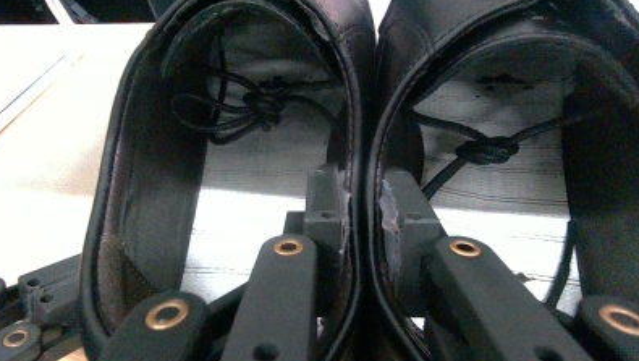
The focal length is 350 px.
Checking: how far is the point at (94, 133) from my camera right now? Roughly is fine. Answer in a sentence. Along the camera's viewing axis, the point at (94, 133) is 0.27 meters out.
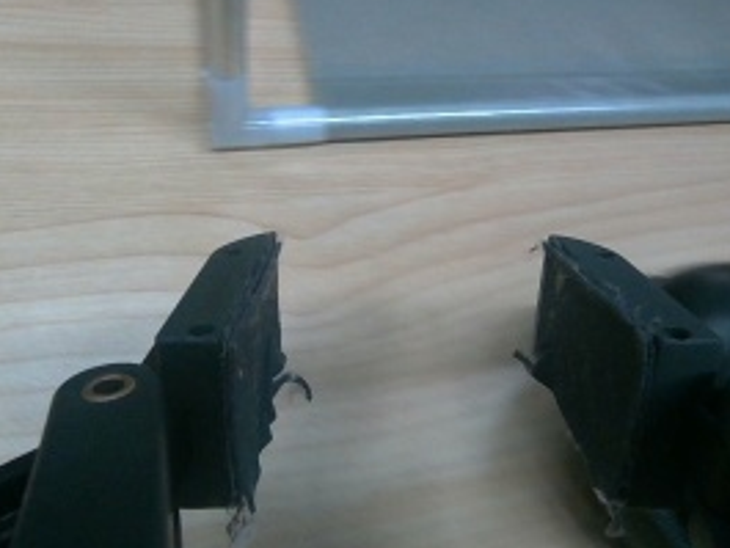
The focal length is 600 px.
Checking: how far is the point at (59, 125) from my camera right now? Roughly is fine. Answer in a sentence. Along the camera's viewing axis, the point at (59, 125) is 0.19 meters out.
